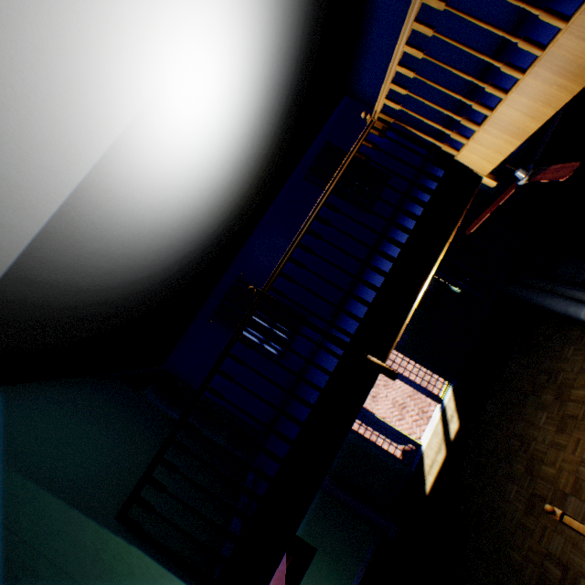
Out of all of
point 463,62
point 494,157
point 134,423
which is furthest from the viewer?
point 463,62

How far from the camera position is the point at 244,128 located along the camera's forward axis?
5.08m

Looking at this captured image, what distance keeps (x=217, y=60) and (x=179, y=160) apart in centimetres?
130

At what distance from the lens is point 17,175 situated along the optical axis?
94.6 inches

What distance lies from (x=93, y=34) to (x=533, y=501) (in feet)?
24.2

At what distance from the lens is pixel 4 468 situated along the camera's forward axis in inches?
96.9

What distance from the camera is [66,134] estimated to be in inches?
101

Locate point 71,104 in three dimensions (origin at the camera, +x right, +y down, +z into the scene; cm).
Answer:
(-187, -159, 248)

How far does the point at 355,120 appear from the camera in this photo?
9156 mm

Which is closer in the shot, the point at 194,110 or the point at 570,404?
the point at 194,110

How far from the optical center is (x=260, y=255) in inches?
325

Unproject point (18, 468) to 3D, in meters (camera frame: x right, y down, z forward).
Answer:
(-2.38, 1.53, 2.54)

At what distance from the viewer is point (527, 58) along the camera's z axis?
3088 millimetres

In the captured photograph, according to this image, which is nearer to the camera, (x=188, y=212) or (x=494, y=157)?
(x=494, y=157)

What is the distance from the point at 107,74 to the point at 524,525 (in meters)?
7.33

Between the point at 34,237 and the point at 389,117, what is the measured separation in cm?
391

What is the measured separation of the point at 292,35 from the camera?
488 centimetres

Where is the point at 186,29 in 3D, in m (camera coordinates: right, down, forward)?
(-1.12, -2.75, 3.06)

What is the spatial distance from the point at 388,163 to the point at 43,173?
8.61 meters

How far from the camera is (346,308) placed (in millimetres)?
6191

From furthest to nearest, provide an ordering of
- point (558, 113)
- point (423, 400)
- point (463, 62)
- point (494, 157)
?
point (423, 400) → point (463, 62) → point (558, 113) → point (494, 157)

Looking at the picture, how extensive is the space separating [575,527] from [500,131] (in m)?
3.51

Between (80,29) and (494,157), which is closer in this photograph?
(80,29)
